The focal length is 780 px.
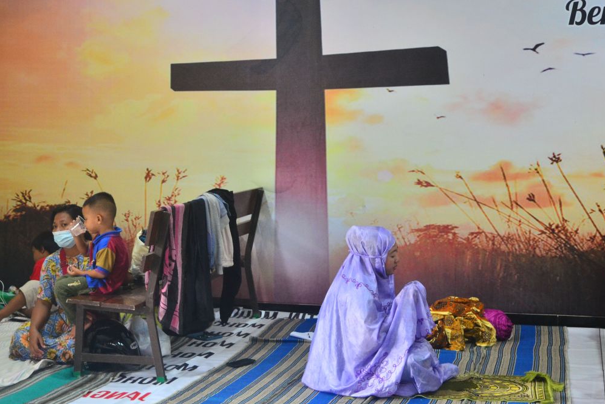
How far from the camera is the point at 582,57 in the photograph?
15.4 ft

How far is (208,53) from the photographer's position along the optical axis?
17.6 ft

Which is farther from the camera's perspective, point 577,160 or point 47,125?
point 47,125

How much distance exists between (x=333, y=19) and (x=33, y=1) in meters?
2.23

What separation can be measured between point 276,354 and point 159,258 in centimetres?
95

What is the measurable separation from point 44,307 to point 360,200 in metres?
2.07

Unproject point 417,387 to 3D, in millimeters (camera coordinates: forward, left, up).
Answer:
(3590, -530, -854)

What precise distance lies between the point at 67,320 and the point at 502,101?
2875mm

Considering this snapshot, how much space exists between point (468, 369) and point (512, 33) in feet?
6.85

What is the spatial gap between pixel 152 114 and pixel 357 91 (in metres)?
1.47

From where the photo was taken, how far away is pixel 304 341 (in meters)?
4.64

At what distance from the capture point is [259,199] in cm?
531

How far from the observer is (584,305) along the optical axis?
482 cm

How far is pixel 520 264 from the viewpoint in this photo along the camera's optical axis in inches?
194

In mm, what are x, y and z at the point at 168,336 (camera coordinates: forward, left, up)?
(4346, 739, -739)

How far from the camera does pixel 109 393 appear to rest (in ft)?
12.4

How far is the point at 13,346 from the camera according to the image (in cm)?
436

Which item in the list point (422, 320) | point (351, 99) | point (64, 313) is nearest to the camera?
point (422, 320)

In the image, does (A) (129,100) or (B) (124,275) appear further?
(A) (129,100)

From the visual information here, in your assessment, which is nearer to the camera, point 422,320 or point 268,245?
point 422,320

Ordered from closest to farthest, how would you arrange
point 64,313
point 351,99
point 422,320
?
point 422,320 < point 64,313 < point 351,99

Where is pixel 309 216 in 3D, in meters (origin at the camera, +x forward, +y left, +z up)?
(5.28, -0.05, -0.10)

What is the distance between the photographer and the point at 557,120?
4.76 m
